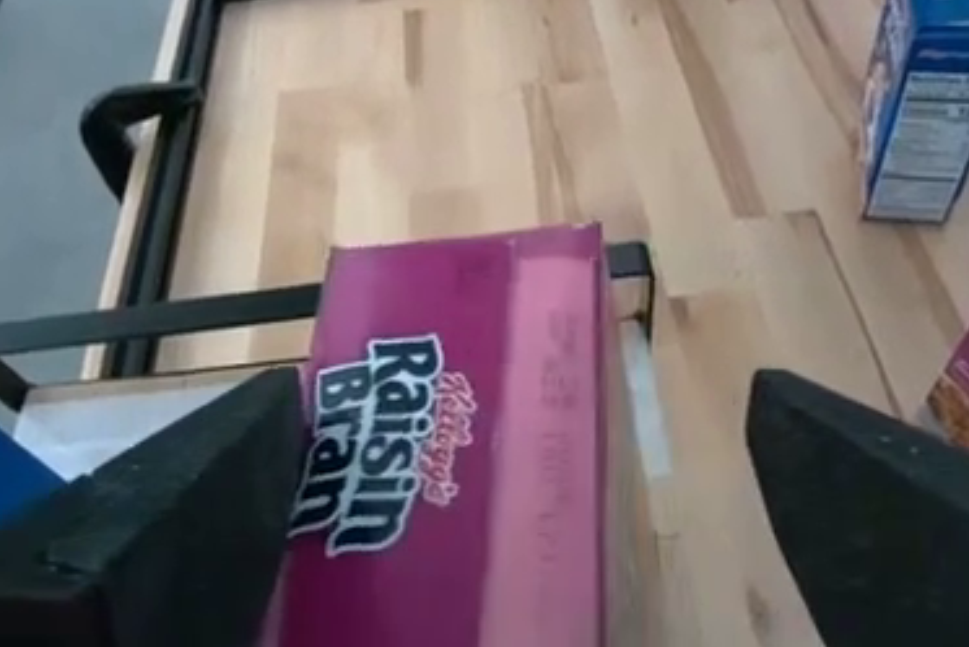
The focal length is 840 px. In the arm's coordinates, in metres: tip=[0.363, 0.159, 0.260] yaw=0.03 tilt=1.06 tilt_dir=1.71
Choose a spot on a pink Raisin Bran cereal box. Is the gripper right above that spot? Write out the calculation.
Pink Raisin Bran cereal box: pixel (445, 461)
Going straight down, the gripper lands at: (529, 404)
Error right in the image ≈ -0.010 m
Error up in the image ≈ -0.010 m
Image right, in the arm's axes = (cos(yaw), sin(yaw)) = (cos(0.03), sin(0.03)) = (1.000, 0.030)
Image up, in the arm's axes = (-sin(yaw), cos(yaw)) = (-0.030, 1.000)
Move = error right × image right + error up × image up = -0.010 × (1.000, 0.030) + (-0.010) × (-0.030, 1.000) = (-0.010, -0.010) m
New position = tip + move = (0.363, 0.159) + (-0.010, -0.010) = (0.353, 0.149) m
Distance to move = √((-0.010)² + (-0.010)²) = 0.014 m
Lined up (within 0.02 m)? 0.014 < 0.02, so yes
